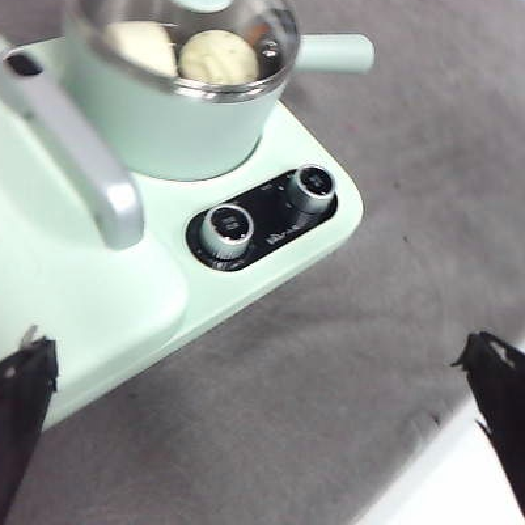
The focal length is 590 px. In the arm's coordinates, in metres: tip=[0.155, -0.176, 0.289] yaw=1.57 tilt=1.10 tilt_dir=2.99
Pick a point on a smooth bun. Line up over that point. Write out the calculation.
Smooth bun: pixel (139, 43)
Where the gripper would land: below the image
Offset right in the image ~ -0.047 m
Offset up in the image ~ 0.276 m
Image right, in the arm's axes = (cos(yaw), sin(yaw)) = (cos(1.57), sin(1.57)) = (0.001, 1.000)
Image up, in the arm's axes = (-sin(yaw), cos(yaw)) = (-1.000, 0.001)
Move = offset right * image right + offset up * image up = -0.047 * (0.001, 1.000) + 0.276 * (-1.000, 0.001) = (-0.276, -0.047) m
Target = tip + move = (0.155, -0.176) + (-0.276, -0.047) = (-0.121, -0.223) m
Length of the move = sqrt((-0.276)**2 + (-0.047)**2) = 0.280 m
Lined up to begin with (within 0.02 m)? 0.280 >= 0.02, so no
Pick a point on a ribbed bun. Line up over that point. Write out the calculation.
Ribbed bun: pixel (217, 56)
Where the gripper would land: below the image
Offset right in the image ~ 0.003 m
Offset up in the image ~ 0.272 m
Image right, in the arm's axes = (cos(yaw), sin(yaw)) = (cos(1.57), sin(1.57)) = (0.001, 1.000)
Image up, in the arm's axes = (-sin(yaw), cos(yaw)) = (-1.000, 0.001)
Move = offset right * image right + offset up * image up = 0.003 * (0.001, 1.000) + 0.272 * (-1.000, 0.001) = (-0.272, 0.003) m
Target = tip + move = (0.155, -0.176) + (-0.272, 0.003) = (-0.117, -0.173) m
Length of the move = sqrt((-0.272)**2 + 0.003**2) = 0.272 m
Lined up to begin with (within 0.02 m)? 0.272 >= 0.02, so no
